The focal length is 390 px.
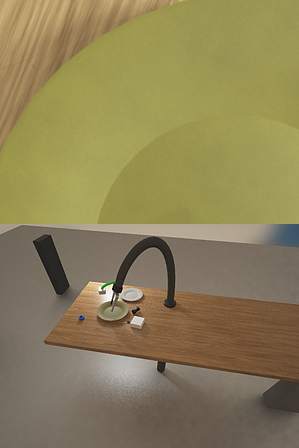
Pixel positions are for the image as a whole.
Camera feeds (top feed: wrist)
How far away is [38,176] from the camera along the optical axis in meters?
0.163

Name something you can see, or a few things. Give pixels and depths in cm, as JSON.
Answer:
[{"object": "plate", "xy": [220, 194], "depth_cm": 16.5}]

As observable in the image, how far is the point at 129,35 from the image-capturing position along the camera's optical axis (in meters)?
0.161

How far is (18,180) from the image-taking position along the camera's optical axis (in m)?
0.161

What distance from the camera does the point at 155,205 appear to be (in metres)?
0.167

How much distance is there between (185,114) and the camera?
169mm

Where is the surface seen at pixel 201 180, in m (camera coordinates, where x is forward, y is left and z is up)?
(0.166, -0.023, -0.030)

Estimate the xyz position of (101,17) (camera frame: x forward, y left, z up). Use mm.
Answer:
(185, 22, 43)

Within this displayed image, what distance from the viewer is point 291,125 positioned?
0.165 metres

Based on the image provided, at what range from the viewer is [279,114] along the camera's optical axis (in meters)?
0.166

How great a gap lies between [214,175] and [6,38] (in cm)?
11.7

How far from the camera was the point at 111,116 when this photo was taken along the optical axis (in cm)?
16.7
